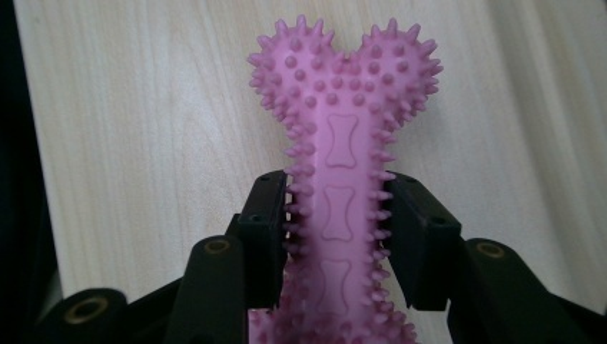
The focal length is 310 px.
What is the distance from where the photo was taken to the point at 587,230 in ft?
0.392

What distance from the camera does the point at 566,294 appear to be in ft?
0.390

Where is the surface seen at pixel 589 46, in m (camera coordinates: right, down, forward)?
(0.114, -0.050, 0.124)

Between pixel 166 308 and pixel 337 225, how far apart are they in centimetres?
4.1

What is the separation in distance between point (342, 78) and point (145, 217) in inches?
4.02

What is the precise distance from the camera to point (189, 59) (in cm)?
13.3

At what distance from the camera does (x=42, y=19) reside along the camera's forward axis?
13.8 cm

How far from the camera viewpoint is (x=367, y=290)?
0.074 meters

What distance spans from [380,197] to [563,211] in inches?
3.74

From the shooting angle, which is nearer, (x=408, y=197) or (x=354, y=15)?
(x=408, y=197)

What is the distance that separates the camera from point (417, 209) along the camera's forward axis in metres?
0.072

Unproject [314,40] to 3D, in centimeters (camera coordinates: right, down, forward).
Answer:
(0.3, -3.2, 7.7)

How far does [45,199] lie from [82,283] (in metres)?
0.107

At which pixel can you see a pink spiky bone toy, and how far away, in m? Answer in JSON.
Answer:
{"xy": [342, 144], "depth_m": 0.075}

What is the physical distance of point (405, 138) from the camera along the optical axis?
126mm

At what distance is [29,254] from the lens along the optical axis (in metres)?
0.199

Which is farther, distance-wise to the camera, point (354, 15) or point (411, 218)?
point (354, 15)

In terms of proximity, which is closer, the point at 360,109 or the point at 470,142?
the point at 360,109
